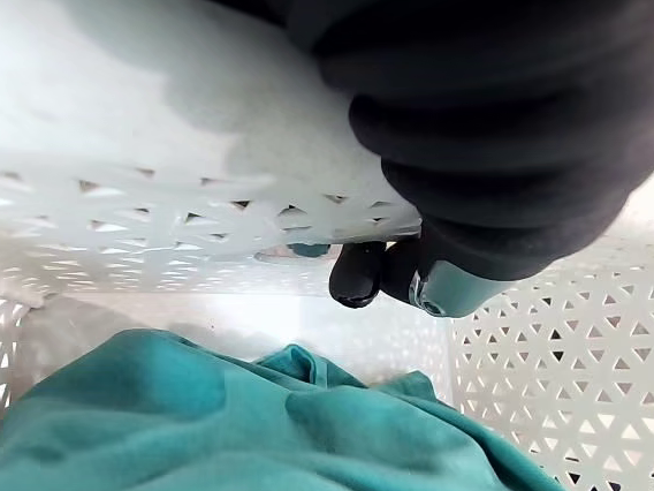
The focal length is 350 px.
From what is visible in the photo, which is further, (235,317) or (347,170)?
(235,317)

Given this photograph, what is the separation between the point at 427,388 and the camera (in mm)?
240

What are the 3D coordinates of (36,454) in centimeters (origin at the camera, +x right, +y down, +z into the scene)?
(-8.1, 5.8, 10.0)

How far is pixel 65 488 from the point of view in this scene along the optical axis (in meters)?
0.093

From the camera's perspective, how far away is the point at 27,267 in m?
0.149

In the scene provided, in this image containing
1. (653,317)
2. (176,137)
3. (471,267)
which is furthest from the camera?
(653,317)

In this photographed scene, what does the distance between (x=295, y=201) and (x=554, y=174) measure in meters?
0.059

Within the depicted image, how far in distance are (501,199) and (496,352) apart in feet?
0.744

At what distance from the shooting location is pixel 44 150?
0.225ft

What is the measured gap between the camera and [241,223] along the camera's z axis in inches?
4.23

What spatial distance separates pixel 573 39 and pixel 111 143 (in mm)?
74

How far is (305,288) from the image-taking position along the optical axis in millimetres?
241

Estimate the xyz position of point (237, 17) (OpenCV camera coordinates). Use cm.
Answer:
(-1.2, -3.0, 4.6)

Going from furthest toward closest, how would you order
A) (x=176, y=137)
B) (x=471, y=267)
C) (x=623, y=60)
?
1. (x=471, y=267)
2. (x=176, y=137)
3. (x=623, y=60)

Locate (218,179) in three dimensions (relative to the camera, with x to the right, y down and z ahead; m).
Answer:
(-0.025, -0.015, 0.082)

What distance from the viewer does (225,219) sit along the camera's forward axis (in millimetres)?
106

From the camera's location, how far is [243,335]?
0.237m

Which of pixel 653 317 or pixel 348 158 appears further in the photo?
pixel 653 317

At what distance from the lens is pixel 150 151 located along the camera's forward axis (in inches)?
2.77

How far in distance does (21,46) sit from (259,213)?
6.0cm

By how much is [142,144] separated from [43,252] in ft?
0.325

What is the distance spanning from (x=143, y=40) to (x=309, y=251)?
0.099m

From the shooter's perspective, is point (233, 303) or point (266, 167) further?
point (233, 303)
